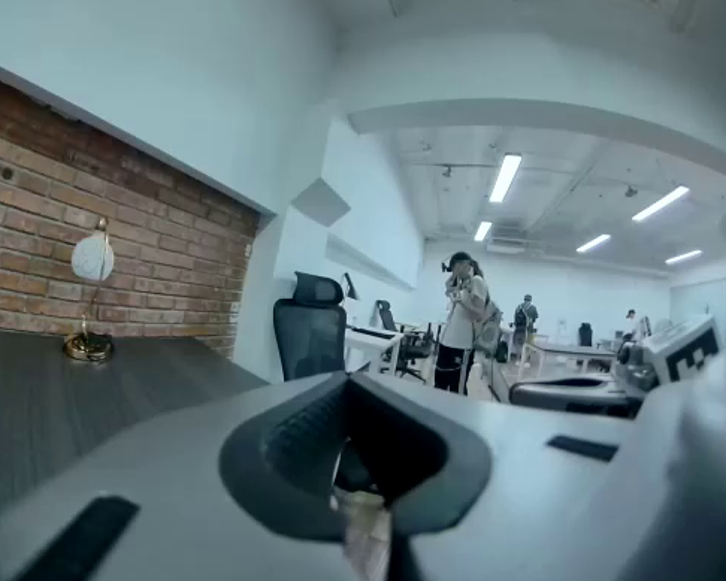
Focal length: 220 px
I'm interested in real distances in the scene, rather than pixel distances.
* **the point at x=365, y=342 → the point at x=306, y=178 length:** 1149 mm
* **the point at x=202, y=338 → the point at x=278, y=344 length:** 370 mm
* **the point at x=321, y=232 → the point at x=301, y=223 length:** 211 mm
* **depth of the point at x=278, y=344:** 951 mm
